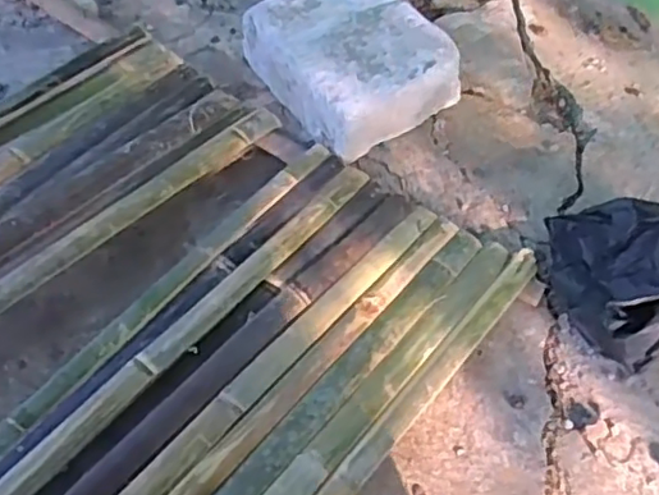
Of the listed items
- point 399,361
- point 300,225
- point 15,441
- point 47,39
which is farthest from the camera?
point 47,39

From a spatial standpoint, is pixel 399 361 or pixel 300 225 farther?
pixel 300 225

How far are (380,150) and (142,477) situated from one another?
486 millimetres

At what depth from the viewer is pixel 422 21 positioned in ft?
2.965

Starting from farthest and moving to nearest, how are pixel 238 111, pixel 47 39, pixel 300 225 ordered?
pixel 47 39 > pixel 238 111 > pixel 300 225

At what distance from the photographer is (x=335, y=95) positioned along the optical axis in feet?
2.719

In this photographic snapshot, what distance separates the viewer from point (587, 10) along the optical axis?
1.061 metres

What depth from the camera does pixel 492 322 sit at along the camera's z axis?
2.496 ft

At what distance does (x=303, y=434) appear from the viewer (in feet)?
2.168

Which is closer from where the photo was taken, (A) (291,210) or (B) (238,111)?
(A) (291,210)

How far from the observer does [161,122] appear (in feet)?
2.834

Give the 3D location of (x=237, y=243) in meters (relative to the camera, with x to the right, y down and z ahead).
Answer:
(-0.098, -0.004, 0.774)

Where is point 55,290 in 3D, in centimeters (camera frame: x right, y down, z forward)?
(-28.8, 4.6, 77.0)

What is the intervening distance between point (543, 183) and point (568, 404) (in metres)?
0.283

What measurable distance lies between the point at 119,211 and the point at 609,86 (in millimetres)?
657

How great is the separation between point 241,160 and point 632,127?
0.501 meters

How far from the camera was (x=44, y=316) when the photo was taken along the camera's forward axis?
756mm

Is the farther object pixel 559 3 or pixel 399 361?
pixel 559 3

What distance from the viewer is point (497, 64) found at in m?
1.013

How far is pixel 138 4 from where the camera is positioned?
3.514 ft

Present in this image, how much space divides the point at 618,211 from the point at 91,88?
2.091 ft

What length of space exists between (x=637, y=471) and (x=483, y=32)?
632 mm

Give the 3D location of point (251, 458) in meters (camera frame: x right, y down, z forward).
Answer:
(-0.069, 0.186, 0.641)
